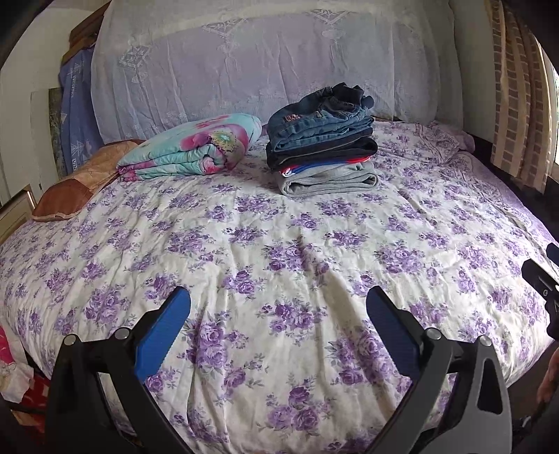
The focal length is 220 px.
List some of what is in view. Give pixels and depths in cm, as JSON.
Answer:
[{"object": "headboard", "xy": [245, 63], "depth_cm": 70.0}, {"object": "folded floral blanket", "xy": [196, 148], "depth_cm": 54.1}]

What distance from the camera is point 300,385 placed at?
149 mm

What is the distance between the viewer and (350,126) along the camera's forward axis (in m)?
0.401

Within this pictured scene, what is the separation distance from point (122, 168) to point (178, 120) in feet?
1.316

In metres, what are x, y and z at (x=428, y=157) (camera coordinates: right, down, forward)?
(0.588, -0.280, 0.656)

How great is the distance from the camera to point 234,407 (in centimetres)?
13.3

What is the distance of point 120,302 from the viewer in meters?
0.202

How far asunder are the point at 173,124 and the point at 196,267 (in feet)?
2.954

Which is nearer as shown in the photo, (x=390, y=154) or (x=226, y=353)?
(x=226, y=353)

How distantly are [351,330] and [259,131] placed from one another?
818mm

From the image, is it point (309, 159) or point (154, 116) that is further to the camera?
point (154, 116)

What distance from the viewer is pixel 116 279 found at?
0.766ft

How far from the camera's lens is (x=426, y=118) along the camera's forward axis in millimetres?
716

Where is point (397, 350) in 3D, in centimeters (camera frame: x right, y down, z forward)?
(5.1, 5.2, 7.0)

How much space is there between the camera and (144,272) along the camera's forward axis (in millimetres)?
249

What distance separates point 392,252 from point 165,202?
0.453m

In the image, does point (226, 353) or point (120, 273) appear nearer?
point (226, 353)

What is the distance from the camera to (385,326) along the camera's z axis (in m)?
0.085
